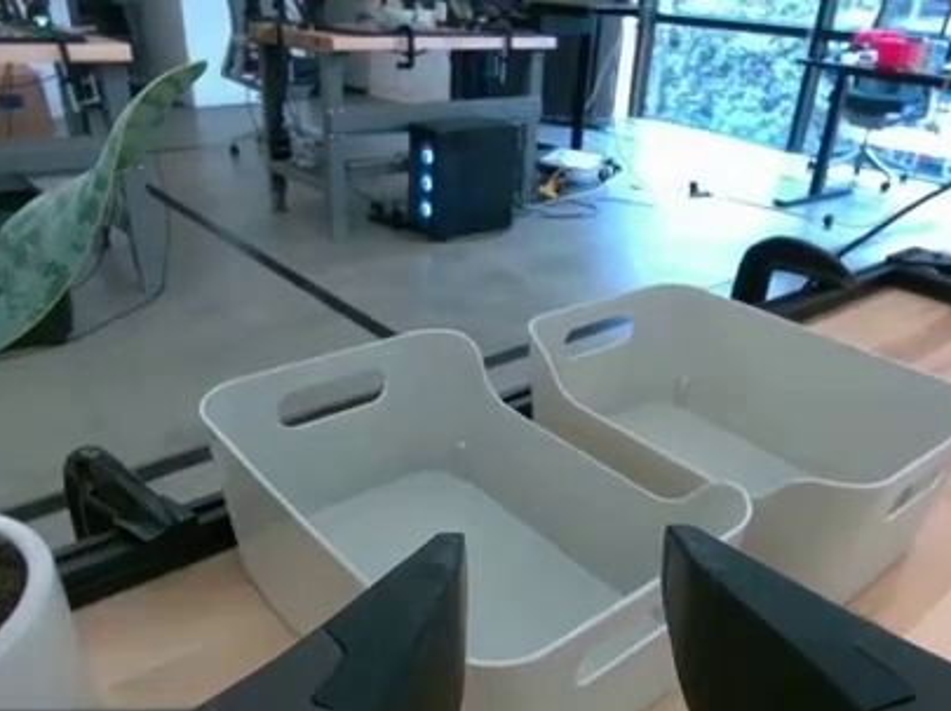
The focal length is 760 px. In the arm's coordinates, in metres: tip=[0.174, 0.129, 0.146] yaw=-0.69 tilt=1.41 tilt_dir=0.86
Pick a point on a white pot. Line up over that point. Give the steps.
White pot: pixel (22, 672)
Spot straight below the gripper: below the image
Offset right in the image ≈ -0.131 m
Offset up in the image ≈ 0.062 m
Image right, in the arm's axes = (cos(yaw), sin(yaw)) = (cos(-0.69), sin(-0.69)) = (0.771, -0.637)
Image up, in the arm's axes = (-sin(yaw), cos(yaw)) = (0.637, 0.771)
Move = offset right × image right + offset up × image up = -0.131 × (0.771, -0.637) + 0.062 × (0.637, 0.771) = (-0.062, 0.131) m
Goal = tip + move = (0.174, 0.129) + (-0.062, 0.131) = (0.112, 0.260) m
Length of the move = √((-0.062)² + 0.131²) = 0.145 m
Lined up before the move (within 0.02 m)? 0.145 ≥ 0.02, so no
